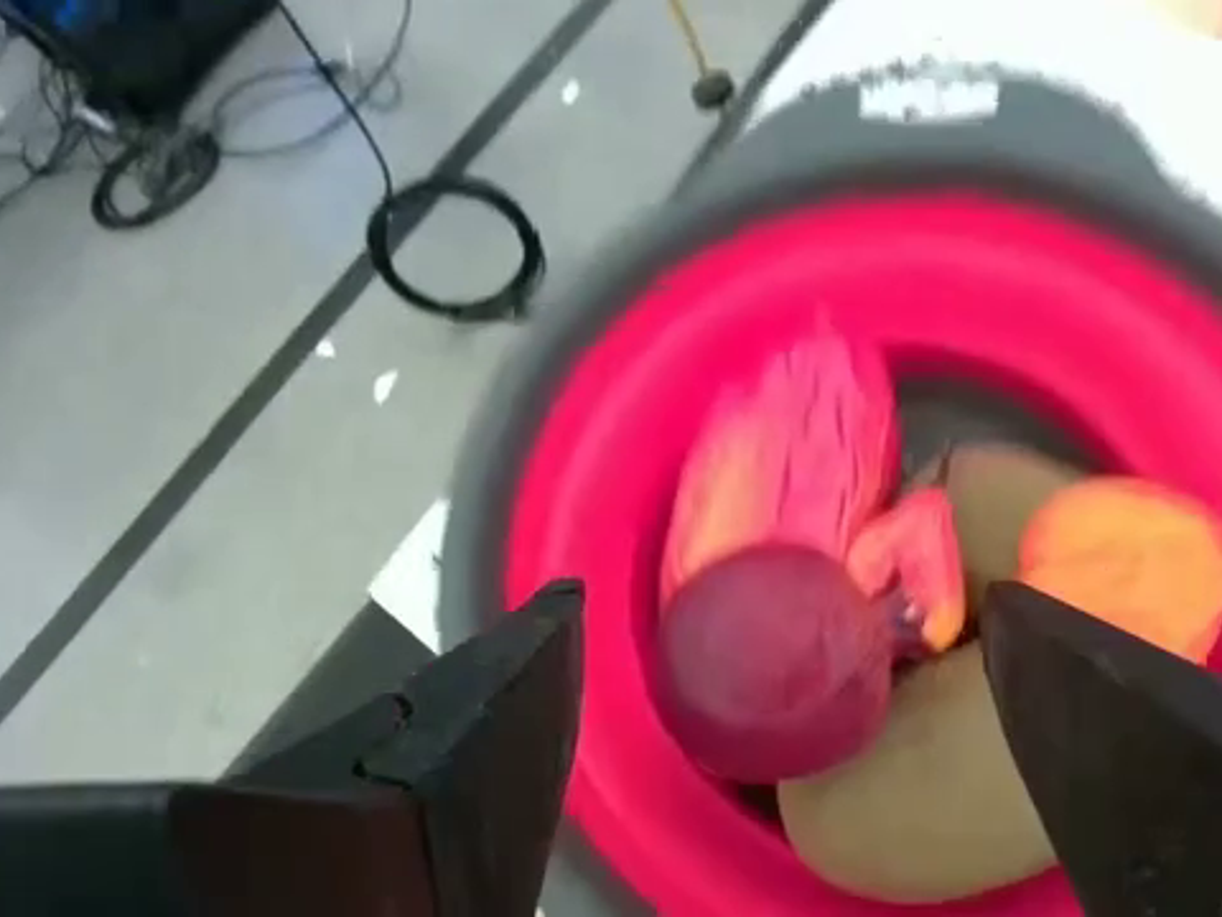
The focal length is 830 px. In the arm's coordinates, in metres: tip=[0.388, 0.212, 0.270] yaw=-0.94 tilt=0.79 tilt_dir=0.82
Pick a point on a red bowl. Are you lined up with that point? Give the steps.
Red bowl: at (1006, 296)
Where the gripper would land if it went straight down: (807, 673)
Error right in the image ≈ 0.054 m
Error up in the image ≈ 0.103 m
Image right, in the arm's axes = (cos(yaw), sin(yaw)) = (cos(-0.94), sin(-0.94)) = (0.590, -0.808)
Image up, in the arm's axes = (-sin(yaw), cos(yaw)) = (0.808, 0.590)
Move = error right * image right + error up * image up = 0.054 * (0.590, -0.808) + 0.103 * (0.808, 0.590) = (0.115, 0.017) m
Goal = tip + move = (0.388, 0.212) + (0.115, 0.017) = (0.503, 0.229) m
Distance to move = sqrt(0.115^2 + 0.017^2) = 0.116 m
Lined up (within 0.02 m)? 0.116 >= 0.02, so no
